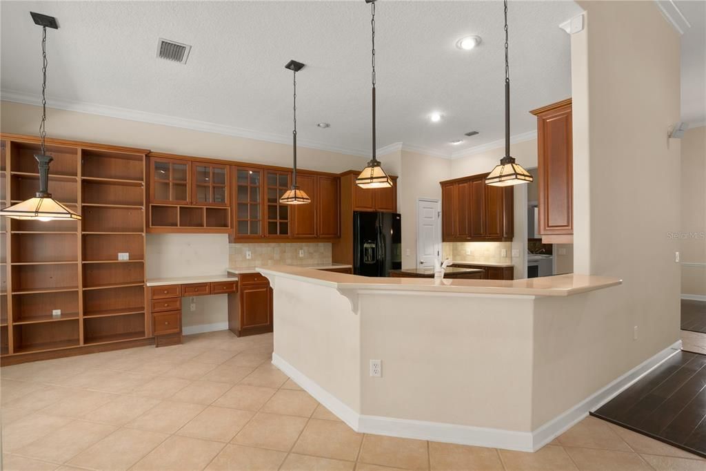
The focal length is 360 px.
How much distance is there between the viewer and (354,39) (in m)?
3.18

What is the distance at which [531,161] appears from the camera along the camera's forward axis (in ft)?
19.2

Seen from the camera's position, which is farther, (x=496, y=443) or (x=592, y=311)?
(x=592, y=311)

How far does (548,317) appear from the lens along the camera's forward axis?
236cm

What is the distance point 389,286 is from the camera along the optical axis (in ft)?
7.85

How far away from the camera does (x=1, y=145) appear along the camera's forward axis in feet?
12.8

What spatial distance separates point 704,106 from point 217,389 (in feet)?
24.3

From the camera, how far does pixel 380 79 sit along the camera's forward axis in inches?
154

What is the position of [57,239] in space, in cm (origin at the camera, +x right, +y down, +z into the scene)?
(-348, 4, 430)

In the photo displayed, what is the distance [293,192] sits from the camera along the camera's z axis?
408 centimetres

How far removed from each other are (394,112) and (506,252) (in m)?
3.08

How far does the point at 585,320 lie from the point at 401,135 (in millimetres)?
4051

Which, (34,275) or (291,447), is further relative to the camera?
(34,275)

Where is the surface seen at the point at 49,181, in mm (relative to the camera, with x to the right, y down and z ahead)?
(-3548, -634, 4270)

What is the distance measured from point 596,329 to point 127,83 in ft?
16.6

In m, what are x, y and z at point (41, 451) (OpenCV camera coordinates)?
(-2.02, 1.40, 2.37)

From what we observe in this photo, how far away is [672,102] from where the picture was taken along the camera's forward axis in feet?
12.9

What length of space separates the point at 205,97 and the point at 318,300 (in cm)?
295

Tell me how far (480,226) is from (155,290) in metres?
4.98

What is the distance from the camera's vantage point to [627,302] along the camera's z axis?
10.5 feet

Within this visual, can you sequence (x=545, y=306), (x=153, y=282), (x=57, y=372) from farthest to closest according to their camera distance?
(x=153, y=282) > (x=57, y=372) > (x=545, y=306)

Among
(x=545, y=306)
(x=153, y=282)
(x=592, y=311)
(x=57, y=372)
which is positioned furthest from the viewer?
(x=153, y=282)

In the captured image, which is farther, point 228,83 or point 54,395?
point 228,83
